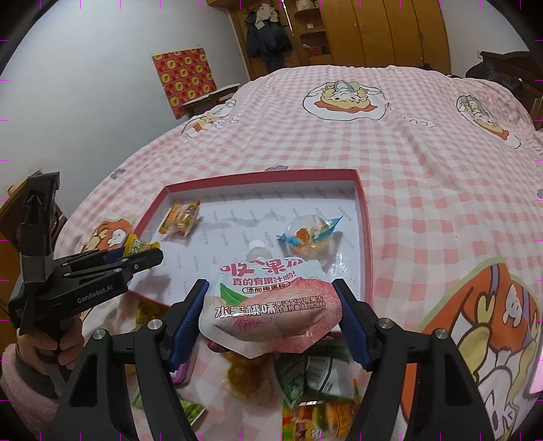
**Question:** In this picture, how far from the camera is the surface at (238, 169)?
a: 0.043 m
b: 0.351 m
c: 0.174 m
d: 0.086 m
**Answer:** b: 0.351 m

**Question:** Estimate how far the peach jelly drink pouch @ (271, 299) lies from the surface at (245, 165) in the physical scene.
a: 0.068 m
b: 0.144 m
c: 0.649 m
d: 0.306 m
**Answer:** d: 0.306 m

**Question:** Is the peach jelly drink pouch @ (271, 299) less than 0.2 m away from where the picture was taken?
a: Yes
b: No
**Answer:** a: Yes

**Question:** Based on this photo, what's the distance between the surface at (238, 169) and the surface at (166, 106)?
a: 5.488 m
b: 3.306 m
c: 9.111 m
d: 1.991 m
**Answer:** d: 1.991 m

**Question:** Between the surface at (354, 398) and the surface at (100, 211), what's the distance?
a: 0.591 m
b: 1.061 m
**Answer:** a: 0.591 m

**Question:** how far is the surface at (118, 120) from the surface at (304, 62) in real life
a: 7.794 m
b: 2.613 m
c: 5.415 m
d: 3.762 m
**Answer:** b: 2.613 m

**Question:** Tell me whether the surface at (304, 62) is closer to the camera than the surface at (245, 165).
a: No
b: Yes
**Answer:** a: No

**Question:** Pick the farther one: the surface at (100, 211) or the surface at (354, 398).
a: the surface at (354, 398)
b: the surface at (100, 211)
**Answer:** b: the surface at (100, 211)

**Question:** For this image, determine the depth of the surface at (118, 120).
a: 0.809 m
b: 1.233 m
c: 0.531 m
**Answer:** b: 1.233 m

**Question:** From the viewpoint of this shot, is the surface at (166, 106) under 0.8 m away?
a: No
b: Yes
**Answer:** a: No

